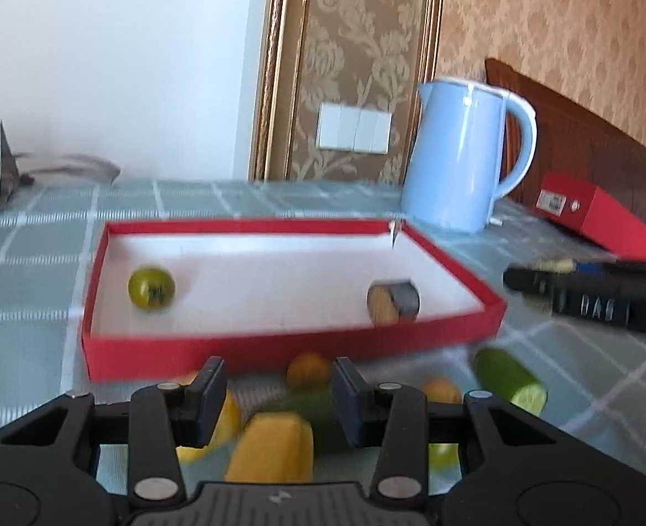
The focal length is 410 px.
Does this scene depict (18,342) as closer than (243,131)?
Yes

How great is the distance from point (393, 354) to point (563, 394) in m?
0.146

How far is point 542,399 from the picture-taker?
23.1cm

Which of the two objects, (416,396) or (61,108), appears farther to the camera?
(61,108)

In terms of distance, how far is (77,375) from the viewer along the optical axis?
208mm

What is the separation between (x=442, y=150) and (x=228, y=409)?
1.759ft

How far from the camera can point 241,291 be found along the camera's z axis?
336mm

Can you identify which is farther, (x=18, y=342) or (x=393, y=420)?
(x=18, y=342)

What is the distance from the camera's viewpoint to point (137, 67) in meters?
0.659

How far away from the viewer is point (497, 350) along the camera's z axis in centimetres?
27.6

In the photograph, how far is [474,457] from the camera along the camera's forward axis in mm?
77

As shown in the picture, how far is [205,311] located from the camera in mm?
299

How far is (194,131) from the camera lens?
764mm

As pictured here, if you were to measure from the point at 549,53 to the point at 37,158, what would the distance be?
1.434 metres

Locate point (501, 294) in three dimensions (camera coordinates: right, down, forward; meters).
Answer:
(0.199, 0.034, 0.430)

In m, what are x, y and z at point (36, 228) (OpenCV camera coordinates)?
(-0.316, -0.040, 0.380)

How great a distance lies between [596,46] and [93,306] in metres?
1.822

